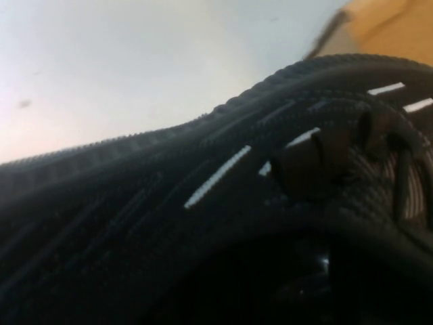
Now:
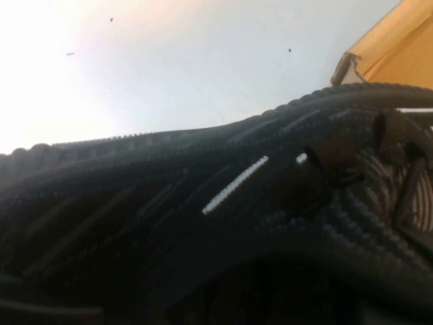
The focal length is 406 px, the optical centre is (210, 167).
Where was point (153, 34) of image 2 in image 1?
out of view
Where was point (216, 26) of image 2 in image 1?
out of view
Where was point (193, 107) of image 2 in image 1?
[169, 58]
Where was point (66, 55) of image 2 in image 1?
out of view
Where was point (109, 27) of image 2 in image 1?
out of view
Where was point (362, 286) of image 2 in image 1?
on the gripper
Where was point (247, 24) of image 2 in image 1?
out of view
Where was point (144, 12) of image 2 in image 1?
out of view
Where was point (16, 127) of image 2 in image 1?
out of view
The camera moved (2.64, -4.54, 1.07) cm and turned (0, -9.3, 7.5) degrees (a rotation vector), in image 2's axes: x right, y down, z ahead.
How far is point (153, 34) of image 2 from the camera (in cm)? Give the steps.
Same point in image 1: out of view, so can't triangulate
Depth by eye ~ 39.5 cm
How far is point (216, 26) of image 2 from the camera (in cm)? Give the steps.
Same point in image 1: out of view, so can't triangulate
Depth by eye ~ 38.7 cm
